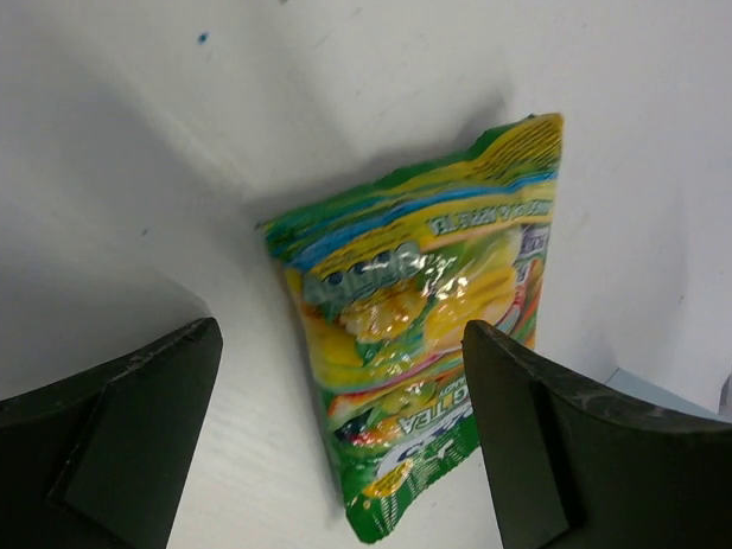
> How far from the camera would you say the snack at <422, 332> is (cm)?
~16.6 centimeters
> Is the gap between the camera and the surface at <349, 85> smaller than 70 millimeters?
no
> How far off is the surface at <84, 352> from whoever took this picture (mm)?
~128 millimeters
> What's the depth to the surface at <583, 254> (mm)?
~301 millimeters
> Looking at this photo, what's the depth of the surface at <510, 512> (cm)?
~10.4 centimeters
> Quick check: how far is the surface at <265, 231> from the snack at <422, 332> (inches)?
~2.6 inches
